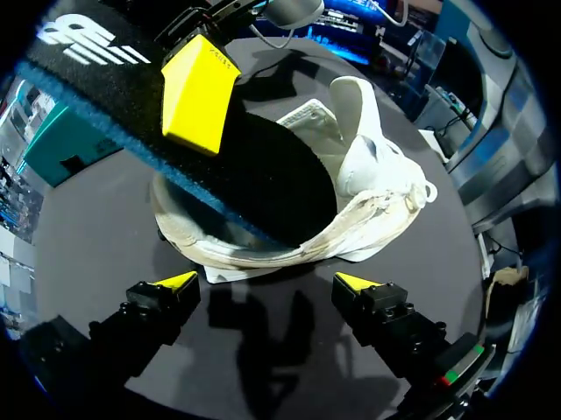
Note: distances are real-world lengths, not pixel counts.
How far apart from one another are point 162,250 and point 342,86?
0.228m

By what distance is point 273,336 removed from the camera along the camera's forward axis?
0.493 feet

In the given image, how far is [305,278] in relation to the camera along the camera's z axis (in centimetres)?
17.7

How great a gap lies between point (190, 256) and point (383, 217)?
0.506 feet

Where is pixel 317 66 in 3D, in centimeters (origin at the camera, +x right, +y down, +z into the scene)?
(12.1, -40.2, 39.8)

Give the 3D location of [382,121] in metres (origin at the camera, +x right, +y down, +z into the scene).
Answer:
(0.220, -0.181, 0.301)

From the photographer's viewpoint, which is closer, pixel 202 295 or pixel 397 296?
pixel 397 296

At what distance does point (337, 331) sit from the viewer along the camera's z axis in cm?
15.3

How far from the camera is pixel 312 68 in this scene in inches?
15.24

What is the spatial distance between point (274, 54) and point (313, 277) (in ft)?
1.996

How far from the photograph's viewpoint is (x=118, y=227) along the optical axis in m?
0.184

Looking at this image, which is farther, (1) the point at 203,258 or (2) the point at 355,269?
(2) the point at 355,269

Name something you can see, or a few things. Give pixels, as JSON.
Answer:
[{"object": "insole", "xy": [132, 115]}, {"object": "sneaker", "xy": [359, 193]}]

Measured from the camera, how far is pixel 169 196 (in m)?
0.083

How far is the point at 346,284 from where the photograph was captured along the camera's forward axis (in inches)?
3.63

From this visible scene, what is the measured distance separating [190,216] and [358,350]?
0.207 metres

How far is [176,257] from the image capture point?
0.580ft
